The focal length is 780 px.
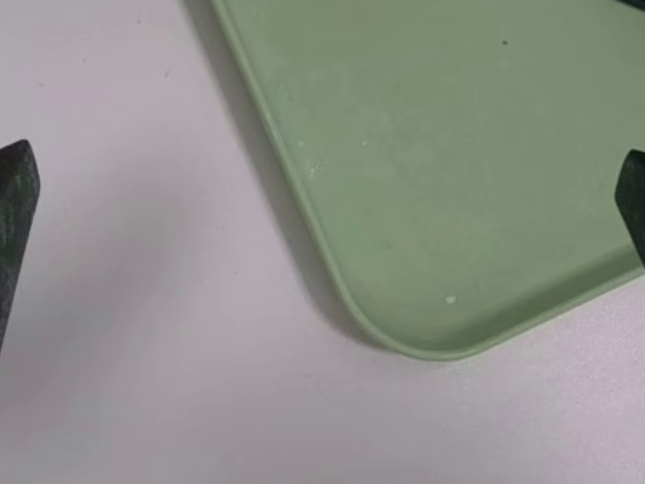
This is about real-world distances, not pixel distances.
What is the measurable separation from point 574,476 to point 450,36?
148 mm

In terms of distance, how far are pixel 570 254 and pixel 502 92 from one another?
58mm

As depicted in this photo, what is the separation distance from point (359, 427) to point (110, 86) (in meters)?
0.134

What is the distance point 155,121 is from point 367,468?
12.8 cm

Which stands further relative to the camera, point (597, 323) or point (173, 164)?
point (597, 323)

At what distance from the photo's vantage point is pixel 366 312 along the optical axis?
252 mm

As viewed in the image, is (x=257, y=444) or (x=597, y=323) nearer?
(x=257, y=444)

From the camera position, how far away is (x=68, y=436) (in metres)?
0.236

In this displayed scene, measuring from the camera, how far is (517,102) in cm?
26.4

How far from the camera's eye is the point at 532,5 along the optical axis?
0.267 meters

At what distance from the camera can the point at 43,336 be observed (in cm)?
23.6

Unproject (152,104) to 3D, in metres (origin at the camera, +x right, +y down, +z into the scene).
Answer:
(-0.055, -0.044, 0.246)

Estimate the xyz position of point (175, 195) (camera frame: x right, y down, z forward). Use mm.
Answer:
(-47, -15, 245)

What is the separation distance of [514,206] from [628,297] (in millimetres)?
49

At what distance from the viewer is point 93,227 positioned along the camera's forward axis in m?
0.241

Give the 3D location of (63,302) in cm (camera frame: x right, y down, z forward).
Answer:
(-8.0, 1.9, 23.8)

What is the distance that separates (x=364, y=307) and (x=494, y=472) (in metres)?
0.067

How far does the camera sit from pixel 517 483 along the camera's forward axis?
0.258m

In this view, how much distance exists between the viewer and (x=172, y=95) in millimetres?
247

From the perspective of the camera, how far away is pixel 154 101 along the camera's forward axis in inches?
9.68

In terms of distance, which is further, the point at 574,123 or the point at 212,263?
the point at 574,123
